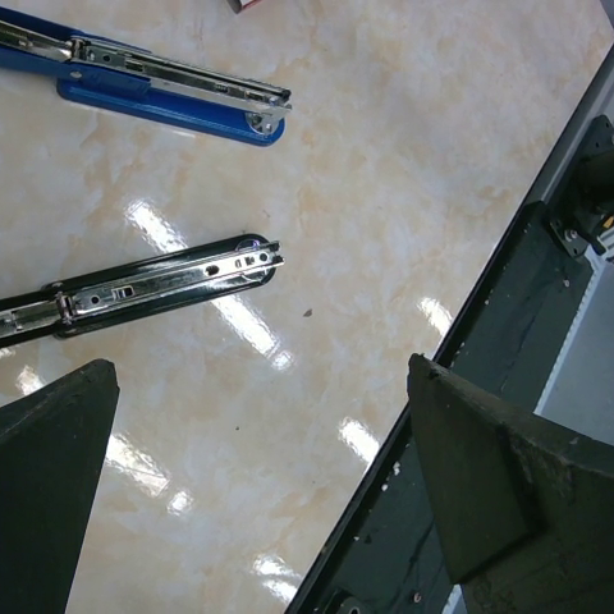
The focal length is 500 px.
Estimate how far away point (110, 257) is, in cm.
29.7
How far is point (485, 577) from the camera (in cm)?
9.5
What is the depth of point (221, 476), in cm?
32.3
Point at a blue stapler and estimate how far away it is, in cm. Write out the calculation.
Location: (97, 70)
Edges: (56, 86), (72, 28)
Apparent size = √((72 - 56)² + (86 - 28)²) = 60 px
Physical size ≈ 3.3 cm
Depth = focal length × physical size / apparent size = 500 × 3.3 / 60 = 27.5 cm
